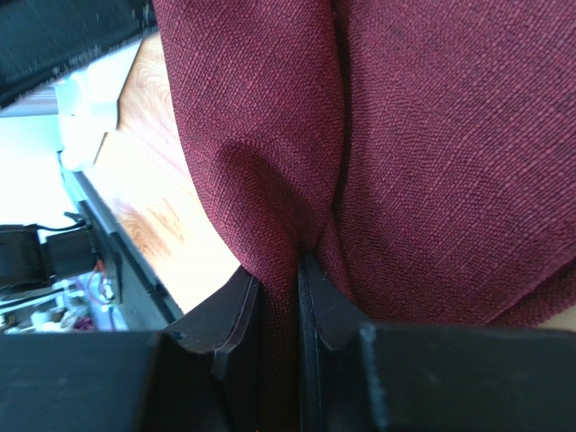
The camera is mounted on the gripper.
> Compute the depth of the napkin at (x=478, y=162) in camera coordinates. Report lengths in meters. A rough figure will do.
About 0.09 meters
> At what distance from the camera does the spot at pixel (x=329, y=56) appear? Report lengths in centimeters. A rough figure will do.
About 12 centimeters
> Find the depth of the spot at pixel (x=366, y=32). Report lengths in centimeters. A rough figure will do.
About 11 centimeters
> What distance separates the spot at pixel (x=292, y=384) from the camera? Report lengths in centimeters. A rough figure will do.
About 11 centimeters
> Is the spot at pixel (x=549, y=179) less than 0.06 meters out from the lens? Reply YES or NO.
NO
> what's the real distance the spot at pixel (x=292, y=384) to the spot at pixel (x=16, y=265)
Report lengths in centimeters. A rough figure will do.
About 47 centimeters
